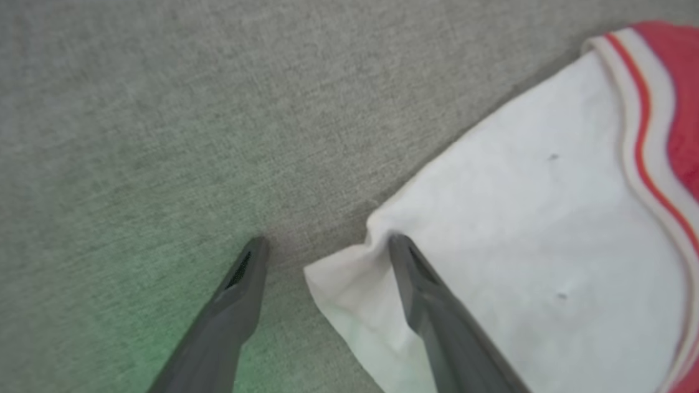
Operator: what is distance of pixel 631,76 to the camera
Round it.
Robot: 4 inches.
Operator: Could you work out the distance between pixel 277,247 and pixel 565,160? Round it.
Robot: 4 inches.
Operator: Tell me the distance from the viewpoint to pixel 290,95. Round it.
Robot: 4 inches.
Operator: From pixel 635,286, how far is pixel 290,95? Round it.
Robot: 6 inches.
